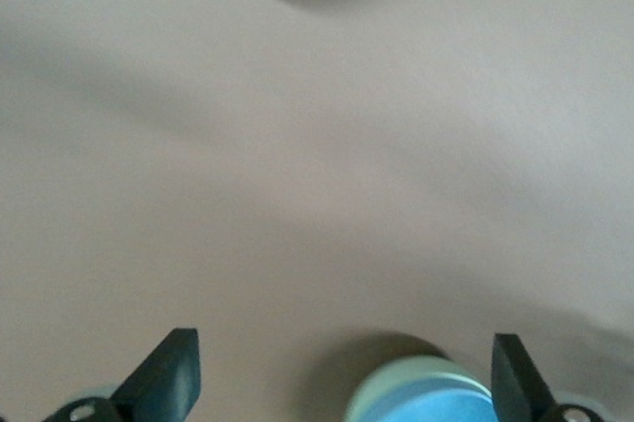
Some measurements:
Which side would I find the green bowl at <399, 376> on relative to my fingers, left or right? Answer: right
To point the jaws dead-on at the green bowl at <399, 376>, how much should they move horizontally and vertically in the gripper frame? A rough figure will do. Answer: right: 0.03 m / down: 0.12 m
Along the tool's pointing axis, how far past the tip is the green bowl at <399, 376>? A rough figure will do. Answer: roughly 0.22 m
